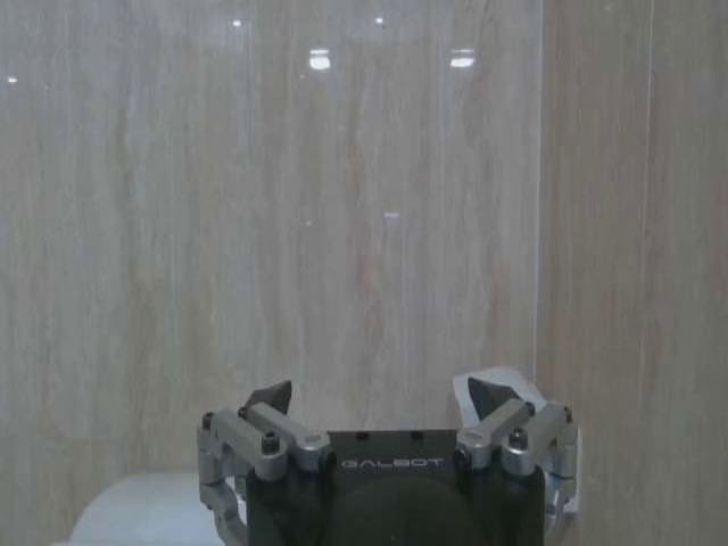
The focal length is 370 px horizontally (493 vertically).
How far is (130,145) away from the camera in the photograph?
0.605 metres

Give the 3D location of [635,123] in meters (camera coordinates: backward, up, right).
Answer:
(-0.355, 0.114, 0.261)

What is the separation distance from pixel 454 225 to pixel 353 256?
0.165 m

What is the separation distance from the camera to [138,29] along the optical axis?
1.960 ft

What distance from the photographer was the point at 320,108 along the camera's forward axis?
58.5 centimetres

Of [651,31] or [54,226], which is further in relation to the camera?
[54,226]

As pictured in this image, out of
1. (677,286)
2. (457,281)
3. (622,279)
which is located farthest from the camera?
(457,281)

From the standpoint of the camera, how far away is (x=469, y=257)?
22.98 inches

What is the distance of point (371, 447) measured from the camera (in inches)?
5.29

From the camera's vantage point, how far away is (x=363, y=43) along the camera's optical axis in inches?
22.74

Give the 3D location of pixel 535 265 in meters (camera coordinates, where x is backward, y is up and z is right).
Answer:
(-0.576, 0.017, 0.263)

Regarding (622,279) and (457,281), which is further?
(457,281)

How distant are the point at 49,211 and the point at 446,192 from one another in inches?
26.19

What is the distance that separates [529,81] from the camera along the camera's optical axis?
1.857 feet

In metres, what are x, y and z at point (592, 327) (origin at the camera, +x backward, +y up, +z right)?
(-0.425, -0.041, 0.261)

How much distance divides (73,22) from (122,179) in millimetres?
208

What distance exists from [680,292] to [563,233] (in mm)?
205

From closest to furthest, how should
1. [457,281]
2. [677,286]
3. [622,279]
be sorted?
1. [677,286]
2. [622,279]
3. [457,281]

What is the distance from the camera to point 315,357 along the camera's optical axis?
0.607 metres

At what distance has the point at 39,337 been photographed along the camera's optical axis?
0.630 metres

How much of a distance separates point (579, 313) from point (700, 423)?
0.600 feet

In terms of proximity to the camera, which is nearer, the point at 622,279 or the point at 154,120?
the point at 622,279

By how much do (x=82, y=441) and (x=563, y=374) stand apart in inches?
30.44
